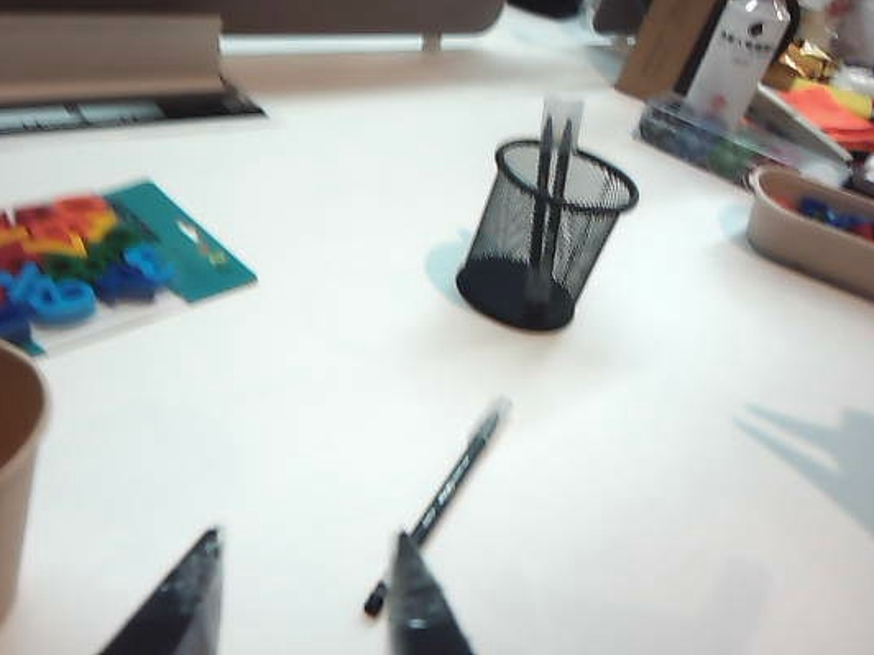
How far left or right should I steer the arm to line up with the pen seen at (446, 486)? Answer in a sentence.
In the left-right direction, the pen seen at (446, 486) is displaced from the claw by 3.9 centimeters to the right.
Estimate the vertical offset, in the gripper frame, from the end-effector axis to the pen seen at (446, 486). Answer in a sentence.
The up/down offset of the pen seen at (446, 486) from the tool axis, in the end effector's frame, is 18.6 centimeters down.
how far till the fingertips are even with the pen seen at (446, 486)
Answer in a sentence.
The forward offset of the pen seen at (446, 486) from the gripper's fingertips along the tool axis is 19.5 centimeters.
